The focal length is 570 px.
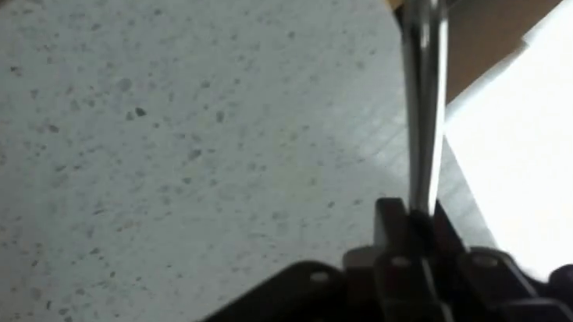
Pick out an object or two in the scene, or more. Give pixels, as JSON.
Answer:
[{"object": "tea strainer", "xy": [425, 64]}]

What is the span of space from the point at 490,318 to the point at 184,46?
156mm

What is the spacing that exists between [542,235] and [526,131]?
0.243m

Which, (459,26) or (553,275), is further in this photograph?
(459,26)

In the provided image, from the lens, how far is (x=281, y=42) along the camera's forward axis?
23.7cm

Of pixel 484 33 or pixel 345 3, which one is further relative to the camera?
pixel 484 33

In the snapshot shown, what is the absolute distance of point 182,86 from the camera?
0.225 metres

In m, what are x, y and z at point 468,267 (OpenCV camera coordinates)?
(0.040, 0.023, 0.125)

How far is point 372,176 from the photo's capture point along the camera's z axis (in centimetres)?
29.0

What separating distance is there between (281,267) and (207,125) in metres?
0.090

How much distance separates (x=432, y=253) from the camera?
5.49 inches

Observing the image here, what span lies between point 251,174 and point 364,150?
0.198 ft

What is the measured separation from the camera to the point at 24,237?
0.219 metres

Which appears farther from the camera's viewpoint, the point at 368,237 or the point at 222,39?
the point at 368,237

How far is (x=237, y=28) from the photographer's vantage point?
22.6 cm

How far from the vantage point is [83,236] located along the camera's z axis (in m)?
0.230

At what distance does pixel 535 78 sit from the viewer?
114.5cm

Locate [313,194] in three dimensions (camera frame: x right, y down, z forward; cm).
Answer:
(1.3, 1.6, 27.7)
